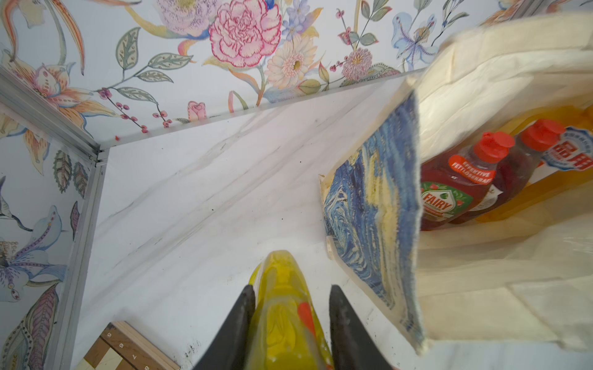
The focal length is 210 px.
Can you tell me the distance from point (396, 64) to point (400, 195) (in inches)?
24.40

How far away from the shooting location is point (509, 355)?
302mm

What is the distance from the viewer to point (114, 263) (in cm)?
37.7

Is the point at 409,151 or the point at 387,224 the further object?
the point at 387,224

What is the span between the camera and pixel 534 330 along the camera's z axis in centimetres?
11.8

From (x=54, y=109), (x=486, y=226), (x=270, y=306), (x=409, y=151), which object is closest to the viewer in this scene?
(x=270, y=306)

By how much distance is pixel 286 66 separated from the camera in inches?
20.13

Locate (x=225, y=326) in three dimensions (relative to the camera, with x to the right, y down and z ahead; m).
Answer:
(-0.023, 0.046, 0.070)

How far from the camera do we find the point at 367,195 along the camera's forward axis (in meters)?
0.180

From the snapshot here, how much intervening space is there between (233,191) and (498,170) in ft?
1.429

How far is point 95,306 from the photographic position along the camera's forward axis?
0.344 metres

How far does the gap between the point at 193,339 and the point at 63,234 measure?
1.176ft

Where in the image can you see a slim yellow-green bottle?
(286,307)

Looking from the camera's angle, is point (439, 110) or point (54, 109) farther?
point (54, 109)

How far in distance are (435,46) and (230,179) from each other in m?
0.672

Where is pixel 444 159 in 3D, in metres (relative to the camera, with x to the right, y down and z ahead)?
(0.203, -0.026, 0.279)

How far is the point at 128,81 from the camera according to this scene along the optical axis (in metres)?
0.438

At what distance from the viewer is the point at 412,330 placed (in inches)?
4.73
